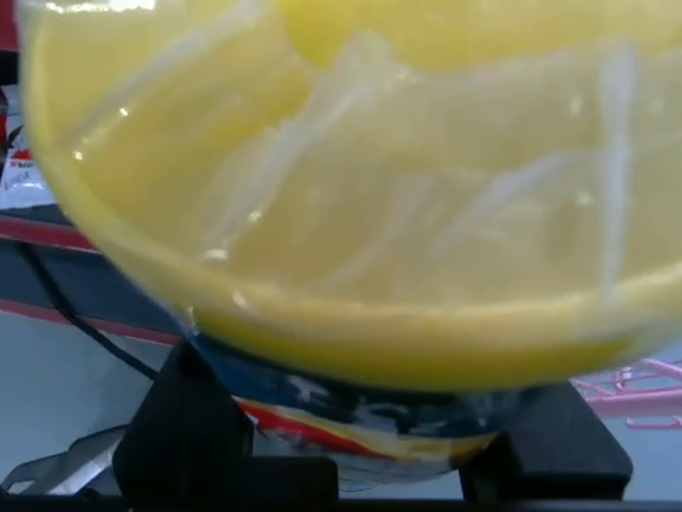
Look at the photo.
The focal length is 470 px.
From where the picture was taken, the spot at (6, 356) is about 1119 millimeters away.
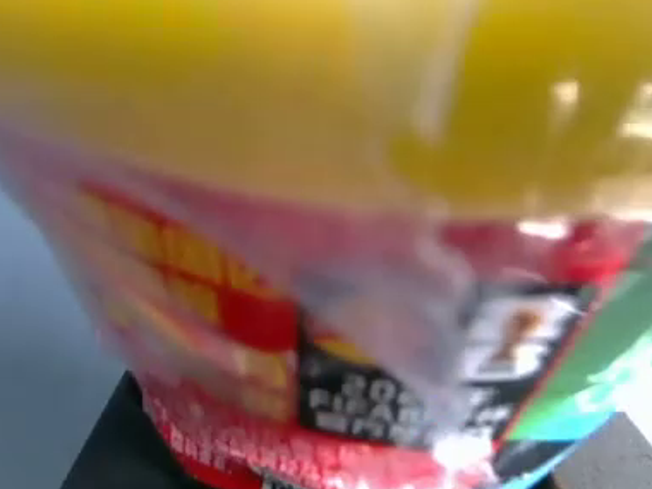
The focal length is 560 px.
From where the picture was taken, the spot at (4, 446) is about 195 millimeters away.
